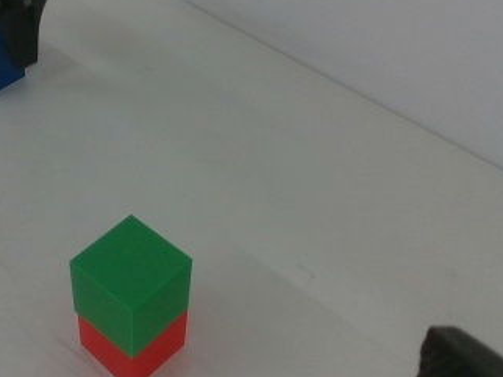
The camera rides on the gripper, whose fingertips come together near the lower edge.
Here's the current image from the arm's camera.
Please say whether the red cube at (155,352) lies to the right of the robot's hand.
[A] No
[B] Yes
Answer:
[A]
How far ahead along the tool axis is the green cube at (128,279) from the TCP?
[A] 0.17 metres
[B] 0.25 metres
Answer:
[B]
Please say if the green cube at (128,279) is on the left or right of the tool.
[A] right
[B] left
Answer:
[B]
